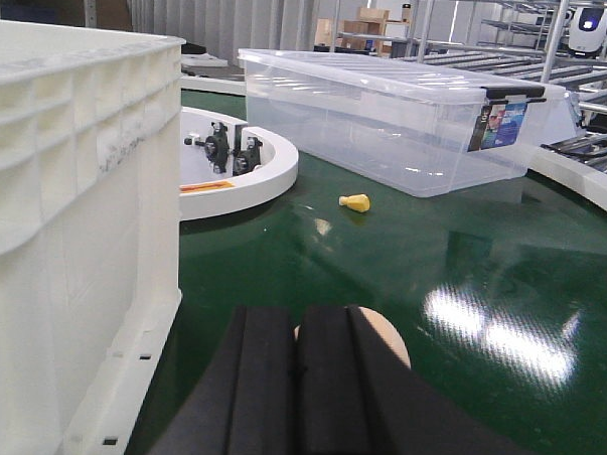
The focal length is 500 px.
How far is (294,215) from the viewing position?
26.55 inches

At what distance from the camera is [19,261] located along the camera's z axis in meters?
0.179

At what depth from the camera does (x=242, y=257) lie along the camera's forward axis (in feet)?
1.789

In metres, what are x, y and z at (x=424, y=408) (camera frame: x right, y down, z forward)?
(0.019, 0.028, 0.080)

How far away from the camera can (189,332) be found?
407mm

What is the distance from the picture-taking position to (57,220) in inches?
8.09

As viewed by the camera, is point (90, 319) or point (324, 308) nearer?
point (324, 308)

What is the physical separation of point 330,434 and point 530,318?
468 millimetres

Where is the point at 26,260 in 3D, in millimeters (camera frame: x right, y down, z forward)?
(-101, 12, 182)

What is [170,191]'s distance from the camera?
0.390m

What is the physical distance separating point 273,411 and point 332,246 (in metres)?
0.519

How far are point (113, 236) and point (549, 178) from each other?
2.992 feet

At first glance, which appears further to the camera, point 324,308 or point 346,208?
point 346,208

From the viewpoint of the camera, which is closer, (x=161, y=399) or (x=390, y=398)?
(x=390, y=398)

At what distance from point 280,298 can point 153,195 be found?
167 millimetres

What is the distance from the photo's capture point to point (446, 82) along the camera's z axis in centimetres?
98.8

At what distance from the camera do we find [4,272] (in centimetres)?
17.4

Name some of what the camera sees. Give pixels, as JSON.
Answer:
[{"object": "clear plastic tub", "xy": [387, 116]}]
